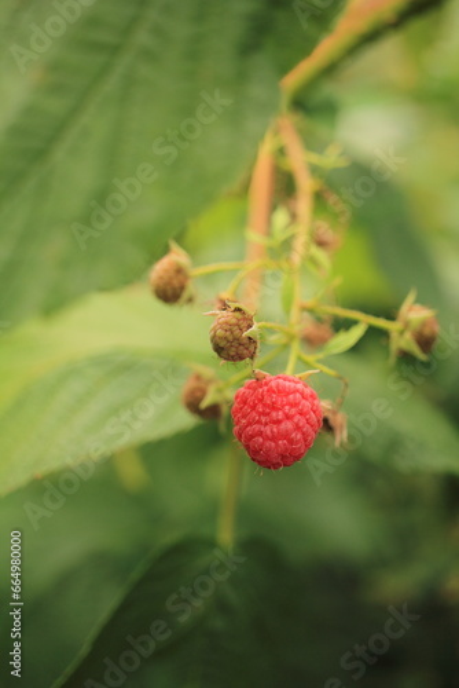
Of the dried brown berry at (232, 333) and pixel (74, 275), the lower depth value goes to pixel (74, 275).
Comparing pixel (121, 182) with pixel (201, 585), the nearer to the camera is pixel (121, 182).
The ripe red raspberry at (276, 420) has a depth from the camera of 0.235 m.
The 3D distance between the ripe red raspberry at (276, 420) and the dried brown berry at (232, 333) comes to 0.020 m.
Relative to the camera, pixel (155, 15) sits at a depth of 0.206 m.
